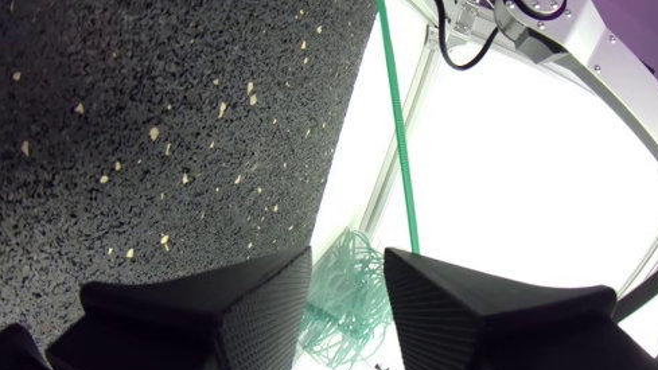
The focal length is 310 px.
- For this image, is the camera closer to the point at [302, 365] or not, when compared with the point at [333, 333]?
- no
- I want the one farther from the camera, the point at [197, 121] or the point at [117, 26].
- the point at [197, 121]
- For this image, is the point at [333, 113] less than 40 cm away from the camera?
- yes
